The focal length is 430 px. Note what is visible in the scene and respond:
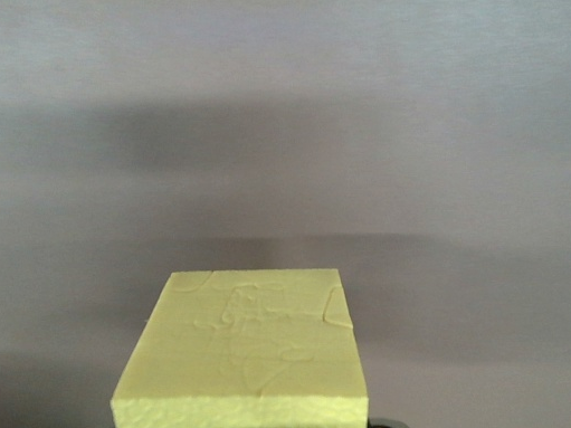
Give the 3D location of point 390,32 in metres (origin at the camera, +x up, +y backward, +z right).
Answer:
(0.075, -0.182, 0.044)

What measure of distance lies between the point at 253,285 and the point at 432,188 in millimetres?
104

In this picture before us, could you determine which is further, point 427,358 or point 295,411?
point 427,358

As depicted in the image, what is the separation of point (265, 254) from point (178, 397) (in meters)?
0.13

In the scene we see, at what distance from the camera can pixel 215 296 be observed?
13.4cm

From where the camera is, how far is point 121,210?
21.8cm

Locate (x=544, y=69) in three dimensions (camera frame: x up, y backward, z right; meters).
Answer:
(0.060, -0.181, 0.107)

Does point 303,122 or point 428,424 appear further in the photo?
point 428,424

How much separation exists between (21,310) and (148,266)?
0.277ft

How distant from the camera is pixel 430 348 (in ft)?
0.74

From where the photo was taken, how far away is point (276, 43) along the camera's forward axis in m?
0.19

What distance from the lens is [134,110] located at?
0.20 metres

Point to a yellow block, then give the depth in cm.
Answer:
(243,367), 10.3 cm

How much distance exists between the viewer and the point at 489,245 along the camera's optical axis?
205 millimetres

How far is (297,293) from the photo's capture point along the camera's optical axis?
13.5 cm

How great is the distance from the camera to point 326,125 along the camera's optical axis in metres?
0.20

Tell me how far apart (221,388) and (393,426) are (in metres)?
0.18

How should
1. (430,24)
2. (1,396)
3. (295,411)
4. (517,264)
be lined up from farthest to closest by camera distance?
1. (1,396)
2. (517,264)
3. (430,24)
4. (295,411)
